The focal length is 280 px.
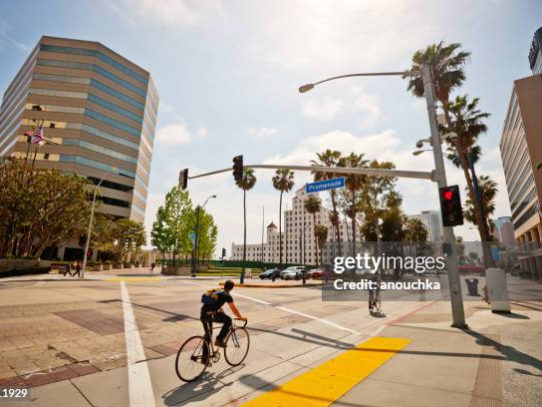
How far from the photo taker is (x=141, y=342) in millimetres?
6892

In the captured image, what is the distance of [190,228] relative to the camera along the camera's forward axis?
4756 cm

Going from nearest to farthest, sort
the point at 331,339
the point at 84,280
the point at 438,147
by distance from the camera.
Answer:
1. the point at 331,339
2. the point at 438,147
3. the point at 84,280

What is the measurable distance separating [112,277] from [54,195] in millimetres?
10146

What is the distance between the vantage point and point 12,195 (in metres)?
23.7

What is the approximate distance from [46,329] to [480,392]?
31.8 feet

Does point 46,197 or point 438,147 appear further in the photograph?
point 46,197

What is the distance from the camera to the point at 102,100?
5989cm

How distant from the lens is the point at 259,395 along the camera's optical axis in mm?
4591

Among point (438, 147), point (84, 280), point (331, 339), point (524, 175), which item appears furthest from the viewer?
point (524, 175)

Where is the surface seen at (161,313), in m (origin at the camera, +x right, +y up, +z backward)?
(-4.03, -4.07, -10.34)

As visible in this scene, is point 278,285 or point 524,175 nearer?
point 278,285

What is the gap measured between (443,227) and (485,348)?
13.1 feet

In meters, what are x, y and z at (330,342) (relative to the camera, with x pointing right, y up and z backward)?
(1.72, -4.05, -8.23)

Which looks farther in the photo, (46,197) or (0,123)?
(0,123)

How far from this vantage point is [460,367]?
588cm

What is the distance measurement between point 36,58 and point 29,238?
5164 centimetres

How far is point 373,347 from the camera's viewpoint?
7.71 meters

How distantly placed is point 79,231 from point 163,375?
40.3 m

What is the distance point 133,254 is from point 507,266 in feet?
254

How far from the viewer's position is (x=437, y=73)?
21720 millimetres

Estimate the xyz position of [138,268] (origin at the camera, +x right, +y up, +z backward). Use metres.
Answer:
(-27.98, -13.83, -59.25)

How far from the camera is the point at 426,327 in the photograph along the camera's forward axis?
32.8 feet
